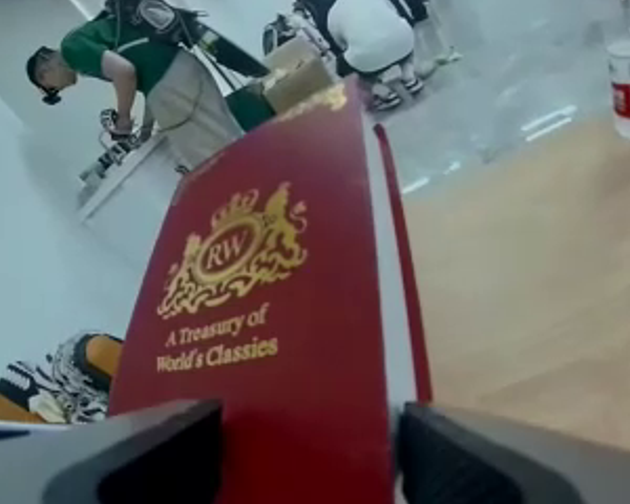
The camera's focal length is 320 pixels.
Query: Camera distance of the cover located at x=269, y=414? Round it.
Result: 0.11 meters
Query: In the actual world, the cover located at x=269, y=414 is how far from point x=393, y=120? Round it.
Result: 1.96 meters
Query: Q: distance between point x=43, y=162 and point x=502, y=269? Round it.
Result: 2.00 meters
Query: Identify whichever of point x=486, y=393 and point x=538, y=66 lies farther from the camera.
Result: point x=538, y=66
